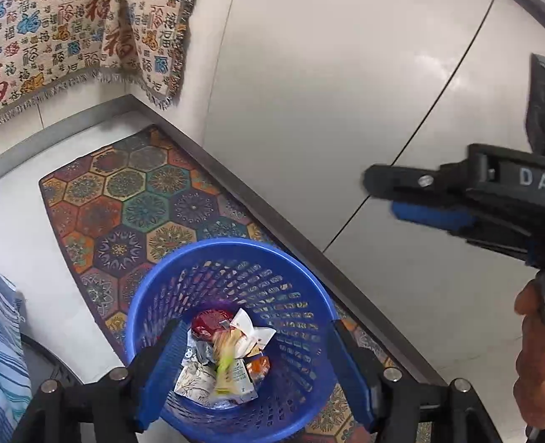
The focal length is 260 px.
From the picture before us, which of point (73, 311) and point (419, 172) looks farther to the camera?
point (73, 311)

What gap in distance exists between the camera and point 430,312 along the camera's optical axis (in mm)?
411

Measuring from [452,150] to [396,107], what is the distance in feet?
0.325

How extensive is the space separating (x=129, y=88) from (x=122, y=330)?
0.787 metres

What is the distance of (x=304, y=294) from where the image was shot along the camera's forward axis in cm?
33.6

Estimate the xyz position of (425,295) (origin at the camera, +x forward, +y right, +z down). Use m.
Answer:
(0.408, 0.291, 0.130)

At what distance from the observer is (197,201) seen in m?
0.672

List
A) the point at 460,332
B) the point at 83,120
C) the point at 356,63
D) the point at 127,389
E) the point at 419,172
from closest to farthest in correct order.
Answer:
1. the point at 127,389
2. the point at 419,172
3. the point at 356,63
4. the point at 460,332
5. the point at 83,120

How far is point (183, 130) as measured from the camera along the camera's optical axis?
663 mm

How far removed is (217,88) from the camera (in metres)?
0.506

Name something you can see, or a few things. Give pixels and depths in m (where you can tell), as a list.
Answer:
- hanging patterned cloth [50,27]
- patterned floor mat [133,210]: 0.591 m

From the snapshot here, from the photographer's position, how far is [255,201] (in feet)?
2.157

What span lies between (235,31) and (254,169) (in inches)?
12.19

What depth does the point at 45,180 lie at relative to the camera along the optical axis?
55.4 centimetres

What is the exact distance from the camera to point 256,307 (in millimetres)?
429

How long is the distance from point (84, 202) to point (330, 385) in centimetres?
70.0

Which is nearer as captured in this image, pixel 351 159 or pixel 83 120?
pixel 351 159

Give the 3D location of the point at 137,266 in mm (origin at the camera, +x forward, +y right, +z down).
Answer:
(507, -298, 94)
